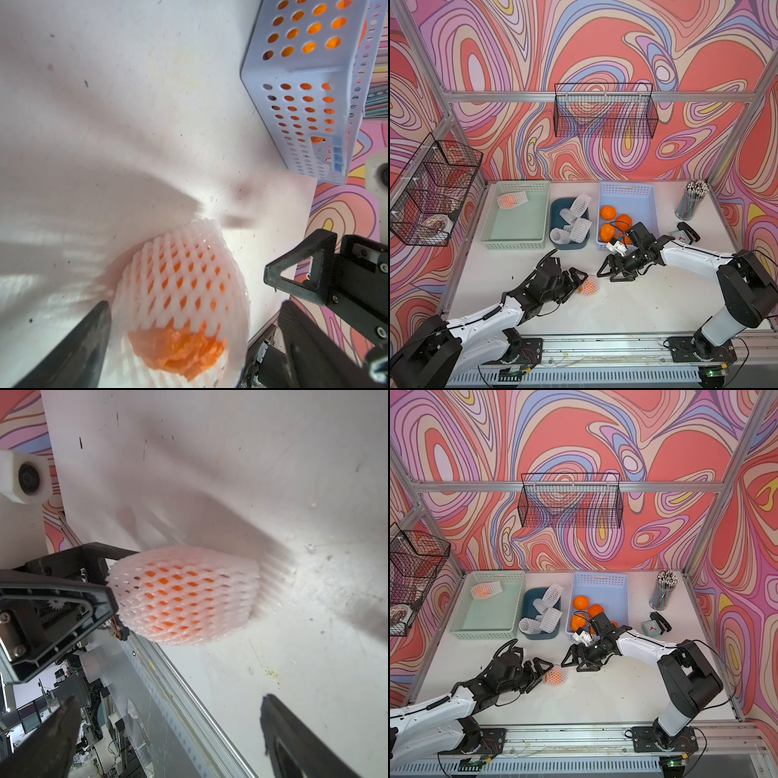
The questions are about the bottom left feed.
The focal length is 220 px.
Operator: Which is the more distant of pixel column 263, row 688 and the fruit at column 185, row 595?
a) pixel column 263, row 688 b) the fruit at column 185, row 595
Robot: a
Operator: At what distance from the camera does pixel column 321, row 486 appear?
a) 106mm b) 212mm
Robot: a
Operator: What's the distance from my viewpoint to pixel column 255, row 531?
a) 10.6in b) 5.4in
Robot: b
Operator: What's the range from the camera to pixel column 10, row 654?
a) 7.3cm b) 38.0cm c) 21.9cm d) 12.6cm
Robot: d
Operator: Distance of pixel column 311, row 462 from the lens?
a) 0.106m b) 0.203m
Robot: a
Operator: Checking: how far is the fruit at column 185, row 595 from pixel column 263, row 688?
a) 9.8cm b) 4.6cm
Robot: a
